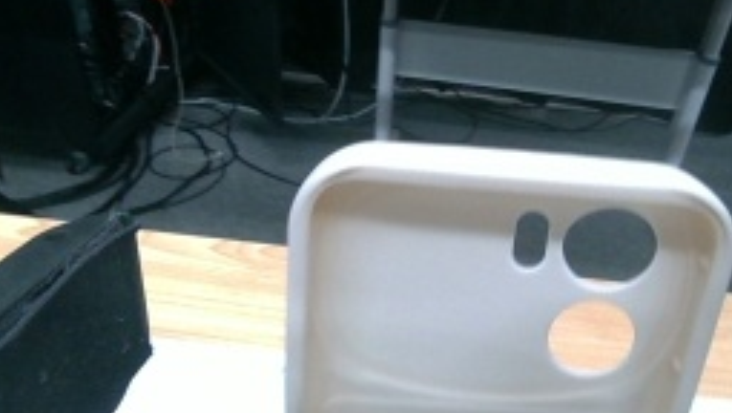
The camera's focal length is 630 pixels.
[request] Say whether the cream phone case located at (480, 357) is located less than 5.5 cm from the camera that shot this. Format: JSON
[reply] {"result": false}
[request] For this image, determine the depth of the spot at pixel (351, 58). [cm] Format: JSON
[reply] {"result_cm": 182}
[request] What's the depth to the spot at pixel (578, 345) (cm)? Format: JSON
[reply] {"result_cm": 31}
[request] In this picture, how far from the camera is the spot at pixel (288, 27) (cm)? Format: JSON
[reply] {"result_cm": 182}
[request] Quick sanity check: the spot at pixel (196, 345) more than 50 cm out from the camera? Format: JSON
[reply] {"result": false}
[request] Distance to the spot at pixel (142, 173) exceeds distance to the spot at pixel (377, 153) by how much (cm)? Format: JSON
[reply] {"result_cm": 157}
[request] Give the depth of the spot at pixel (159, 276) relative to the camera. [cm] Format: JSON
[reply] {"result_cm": 35}
